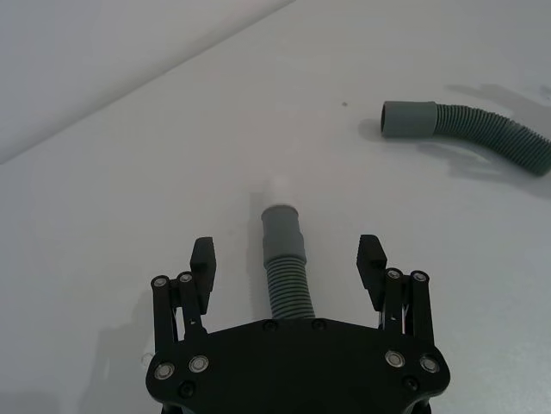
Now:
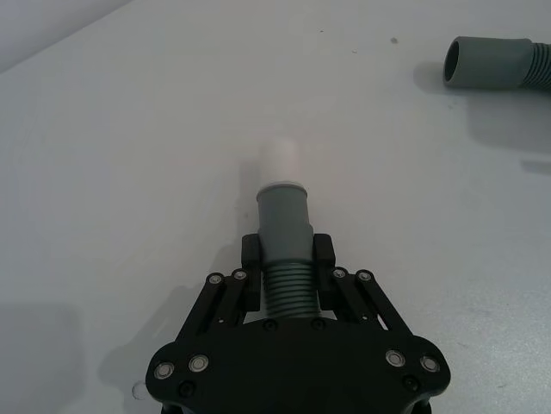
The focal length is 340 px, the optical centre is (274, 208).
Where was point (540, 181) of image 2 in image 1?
[448, 203]
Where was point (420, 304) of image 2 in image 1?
[351, 295]
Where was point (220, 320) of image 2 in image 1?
on the gripper
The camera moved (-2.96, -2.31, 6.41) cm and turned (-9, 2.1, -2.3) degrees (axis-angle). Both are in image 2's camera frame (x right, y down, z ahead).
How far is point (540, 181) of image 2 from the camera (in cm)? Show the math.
In image 1: (448, 203)
Lens distortion: small
Corrected for the turn = (448, 203) rotated by (9, -2.1, 2.3) degrees = (436, 156)
Disparity in x = 436 - 540 = -104 px
Pixels from centre = 436 - 274 = 162 px
Depth = (focal length * move right - pixels from centre * move ahead) / disparity = (340 * (-2.96) - 162 * 6.41) / (-104) = (-1006.4 - 1038.42) / (-104) = -2044.82 / (-104) = 19.7 cm
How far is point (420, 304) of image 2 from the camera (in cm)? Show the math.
In image 1: (351, 295)
Lens distortion: small
Corrected for the turn = (351, 295) rotated by (9, -2.1, 2.3) degrees = (334, 242)
Disparity in x = 334 - 420 = -86 px
Pixels from centre = 334 - 274 = 60 px
Depth = (focal length * move right - pixels from centre * move ahead) / disparity = (340 * (-2.96) - 60 * 6.41) / (-86) = (-1006.4 - 384.6) / (-86) = -1391 / (-86) = 16.2 cm
